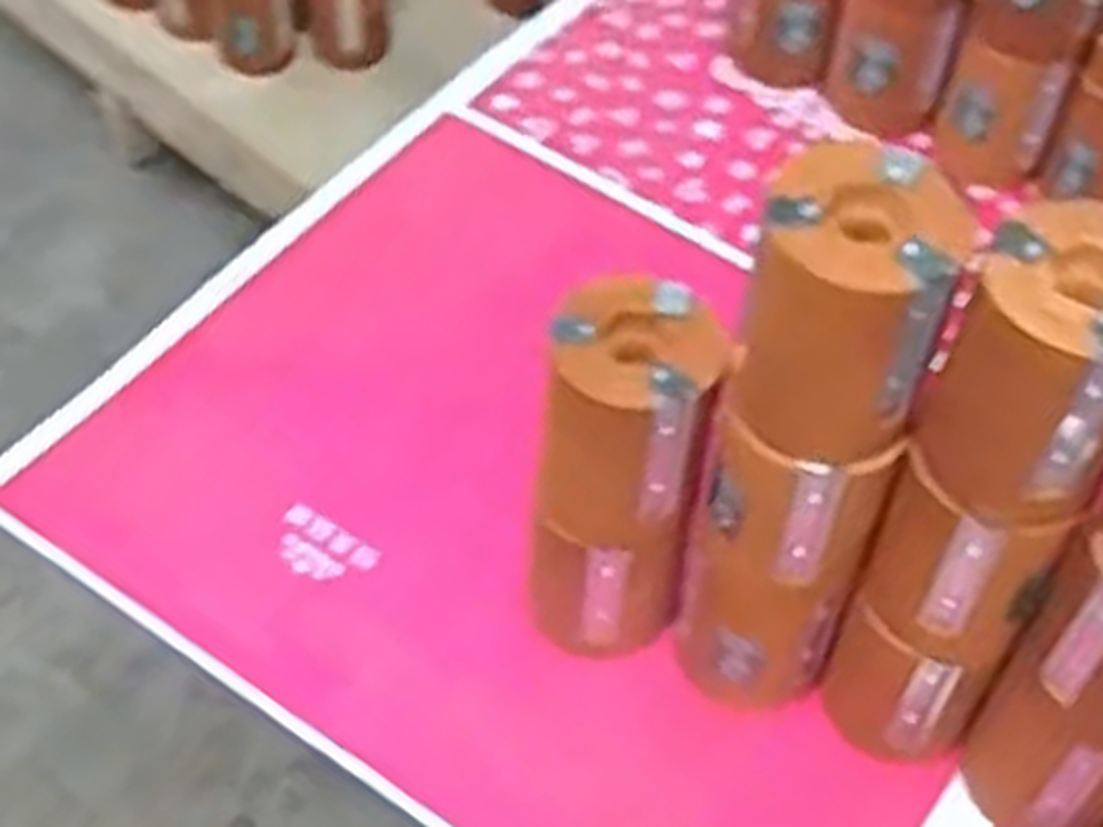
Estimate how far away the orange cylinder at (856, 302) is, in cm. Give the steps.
Edge pixels: (888, 145), (804, 460)
Physical size ≈ 12.8 cm
Size in pixels = sqrt((888 - 804)^2 + (460 - 145)^2) = 326 px
Focal length ≈ 1560 px
Distance = focal length * physical size / size in pixels = 1560 * 12.8 / 326 = 61.3 cm
